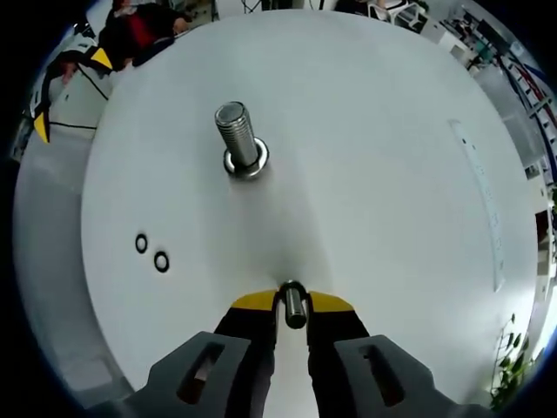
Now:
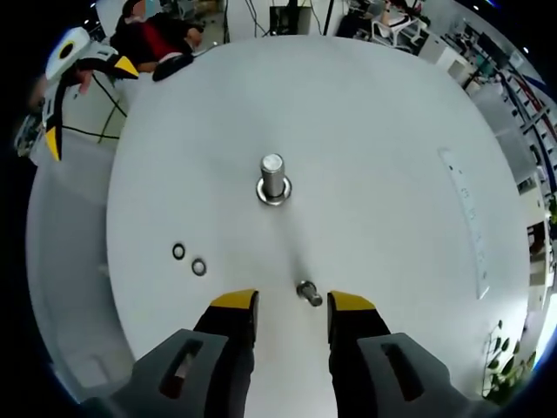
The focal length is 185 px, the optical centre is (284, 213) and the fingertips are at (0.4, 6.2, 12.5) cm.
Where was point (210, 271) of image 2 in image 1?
[172, 266]
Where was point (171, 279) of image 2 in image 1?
[137, 277]
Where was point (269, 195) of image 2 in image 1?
[240, 166]
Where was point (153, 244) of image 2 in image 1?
[120, 236]
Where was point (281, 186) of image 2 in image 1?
[254, 152]
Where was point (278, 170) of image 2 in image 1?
[239, 122]
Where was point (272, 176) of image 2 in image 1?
[234, 133]
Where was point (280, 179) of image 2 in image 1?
[250, 141]
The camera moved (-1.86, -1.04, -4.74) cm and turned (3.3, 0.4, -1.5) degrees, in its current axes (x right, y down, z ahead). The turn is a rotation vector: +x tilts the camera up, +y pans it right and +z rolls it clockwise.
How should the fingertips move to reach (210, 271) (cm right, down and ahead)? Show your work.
In image 1: (172, 266)
Lens distortion: too large to triangulate
Estimated depth: about 17.8 cm
Right of the camera: about -7.8 cm
Down from the camera: about 6.1 cm
From the fingertips = (right, down, depth) - fingertips = (-7.8, 6.1, 17.8) - (0.4, 6.2, 12.5) = (-8.2, -0.1, 5.3) cm
Between the fingers? no
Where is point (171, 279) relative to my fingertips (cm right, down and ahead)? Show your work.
In image 1: (137, 277)
Lens distortion: too large to triangulate
Estimated depth: about 17.3 cm
Right of the camera: about -13.0 cm
Down from the camera: about 7.6 cm
From the fingertips = (right, down, depth) - fingertips = (-13.0, 7.6, 17.3) - (0.4, 6.2, 12.5) = (-13.4, 1.4, 4.8) cm
Between the fingers? no
